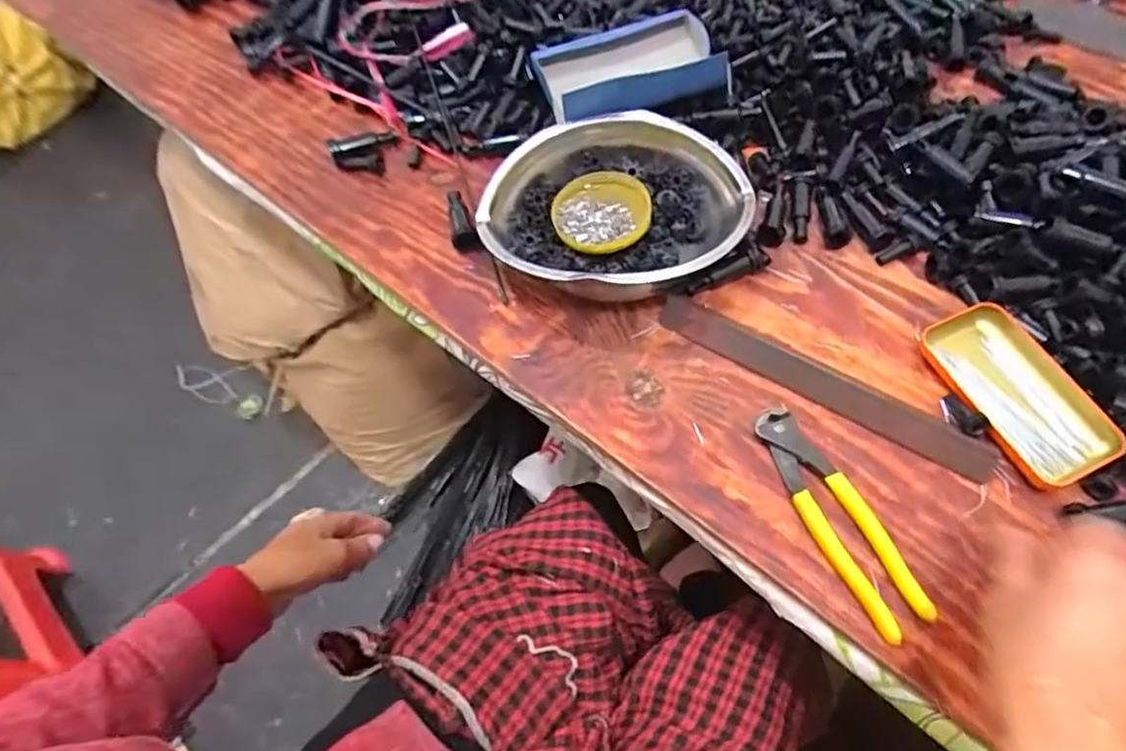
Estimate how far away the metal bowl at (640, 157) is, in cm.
54.3
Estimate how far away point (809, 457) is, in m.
0.43
